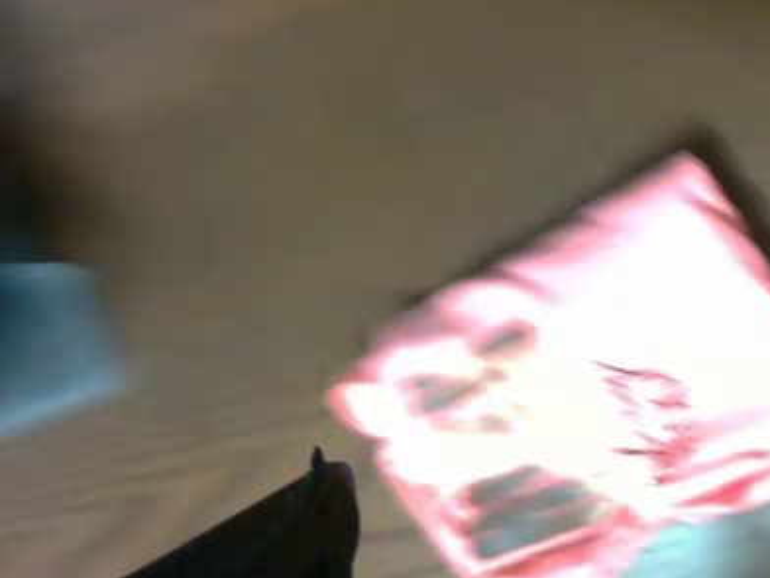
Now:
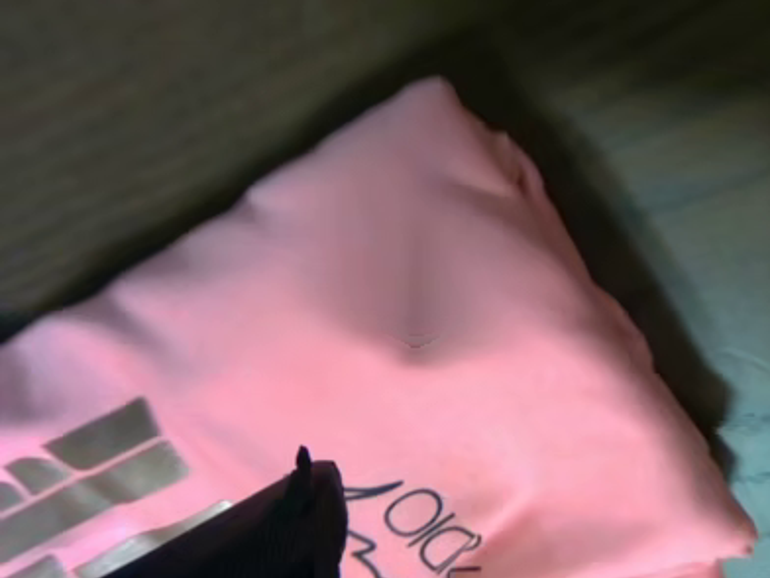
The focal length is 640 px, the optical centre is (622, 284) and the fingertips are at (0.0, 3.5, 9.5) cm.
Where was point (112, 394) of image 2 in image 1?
[508, 318]
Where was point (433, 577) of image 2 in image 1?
[668, 435]
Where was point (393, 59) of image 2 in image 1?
[653, 145]
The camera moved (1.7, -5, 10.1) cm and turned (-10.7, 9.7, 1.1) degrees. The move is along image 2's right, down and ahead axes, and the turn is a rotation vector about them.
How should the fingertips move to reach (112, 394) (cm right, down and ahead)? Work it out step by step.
Same point in image 1: (508, 318)
Lens distortion: small
With the camera's turn undone = (508, 318) rotated by (10.7, -9.7, -1.1) degrees = (390, 200)
Shift in x = 390 - 112 = 278 px
Pixels from centre = 390 - 622 = -232 px
Depth = (focal length * move right - pixels from centre * move ahead) / shift = (640 * 1.7 - (-232) * 10.1) / 278 = (1088 - (-2343.2)) / 278 = 3431.2 / 278 = 12.3 cm
Right of the camera = (x - centre x) * depth / focal length = (112 - 622) * 12.3 / 640 = -9.8 cm
Down from the camera = (y - centre y) * depth / focal length = (394 - 284) * 12.3 / 640 = 2.1 cm
From the fingertips = (right, down, depth) - fingertips = (-9.8, 2.1, 12.3) - (0.0, 3.5, 9.5) = (-9.8, -1.4, 2.8) cm
Between the fingers? no
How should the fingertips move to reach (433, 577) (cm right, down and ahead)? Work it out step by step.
Same point in image 1: (668, 435)
Lens distortion: small
With the camera's turn undone = (668, 435) rotated by (10.7, -9.7, -1.1) degrees = (561, 313)
Shift in y = 313 - 577 = -264 px
Pixels from centre = 313 - 284 = 29 px
Depth = (focal length * move down - pixels from centre * move ahead) / shift = (640 * (-5) - 29 * 10.1) / (-264) = (-3200 - 292.9) / (-264) = -3492.9 / (-264) = 13.2 cm
Right of the camera = (x - centre x) * depth / focal length = (433 - 622) * 13.2 / 640 = -3.9 cm
Down from the camera = (y - centre y) * depth / focal length = (577 - 284) * 13.2 / 640 = 6.0 cm
From the fingertips = (right, down, depth) - fingertips = (-3.9, 6.0, 13.2) - (0.0, 3.5, 9.5) = (-3.9, 2.5, 3.7) cm
Between the fingers? no
